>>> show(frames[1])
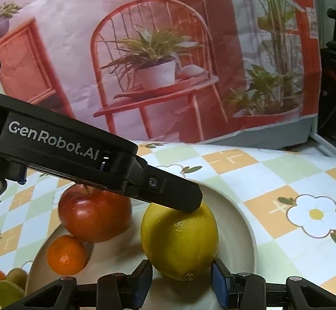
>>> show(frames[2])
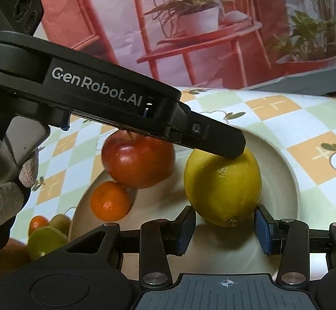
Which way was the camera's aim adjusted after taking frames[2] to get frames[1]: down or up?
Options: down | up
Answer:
up
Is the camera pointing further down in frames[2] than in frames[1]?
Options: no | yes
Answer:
yes
